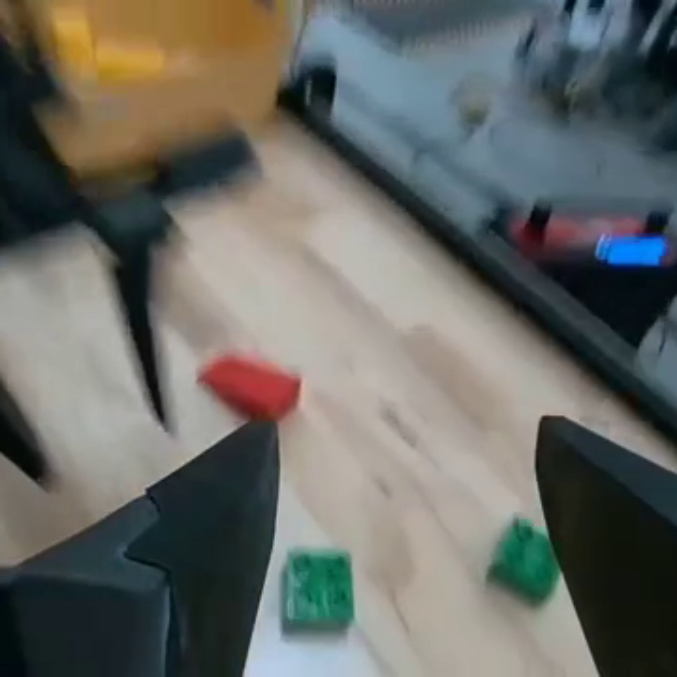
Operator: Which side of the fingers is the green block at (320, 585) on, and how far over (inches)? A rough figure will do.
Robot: 1 inch to the left.
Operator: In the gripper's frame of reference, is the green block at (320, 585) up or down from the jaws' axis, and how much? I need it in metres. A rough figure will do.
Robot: Go 0.16 metres down.
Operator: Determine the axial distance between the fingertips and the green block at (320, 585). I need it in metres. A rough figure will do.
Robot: 0.14 metres.
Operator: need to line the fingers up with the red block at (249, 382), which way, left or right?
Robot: Left.
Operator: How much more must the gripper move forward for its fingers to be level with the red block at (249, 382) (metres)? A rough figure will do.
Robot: 0.24 metres.
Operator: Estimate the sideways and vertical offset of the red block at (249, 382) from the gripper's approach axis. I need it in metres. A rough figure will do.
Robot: It's 0.07 metres left and 0.10 metres down in the gripper's frame.
